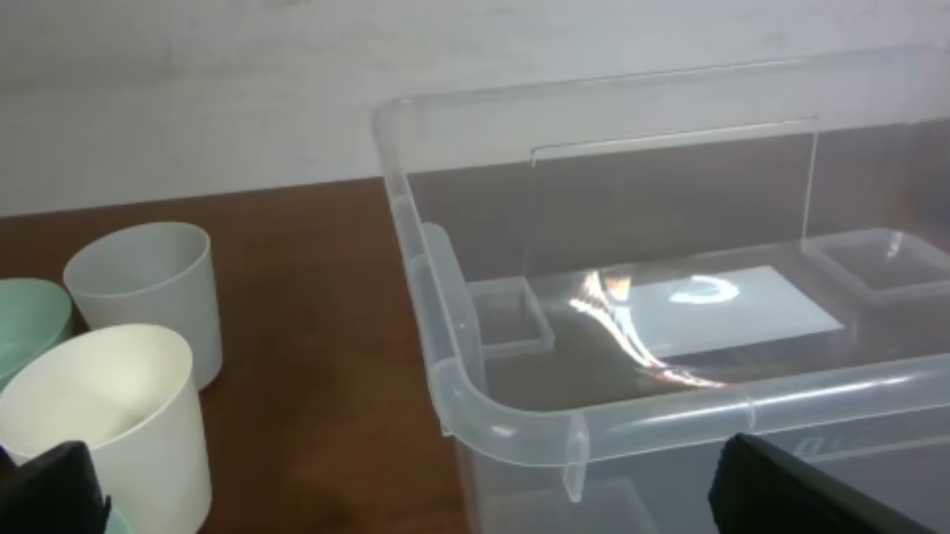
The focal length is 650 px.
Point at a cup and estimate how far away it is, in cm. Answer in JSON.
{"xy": [159, 290], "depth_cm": 32.4}
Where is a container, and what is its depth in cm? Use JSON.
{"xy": [722, 255], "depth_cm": 45.2}
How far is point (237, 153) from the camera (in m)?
0.599
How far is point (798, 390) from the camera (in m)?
0.154
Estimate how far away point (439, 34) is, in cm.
56.5
